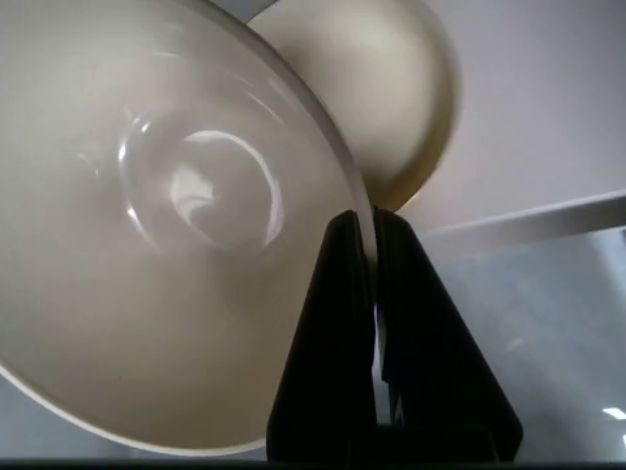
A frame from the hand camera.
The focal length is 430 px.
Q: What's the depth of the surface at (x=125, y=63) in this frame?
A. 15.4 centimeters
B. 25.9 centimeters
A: A.
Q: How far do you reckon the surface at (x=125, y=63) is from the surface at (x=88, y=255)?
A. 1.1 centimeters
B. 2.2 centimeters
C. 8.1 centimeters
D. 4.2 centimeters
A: C.
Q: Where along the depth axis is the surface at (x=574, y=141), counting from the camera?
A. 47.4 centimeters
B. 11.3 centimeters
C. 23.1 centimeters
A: C.
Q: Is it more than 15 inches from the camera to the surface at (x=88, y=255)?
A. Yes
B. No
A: B.
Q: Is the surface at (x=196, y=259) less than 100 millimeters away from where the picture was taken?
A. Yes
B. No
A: B.
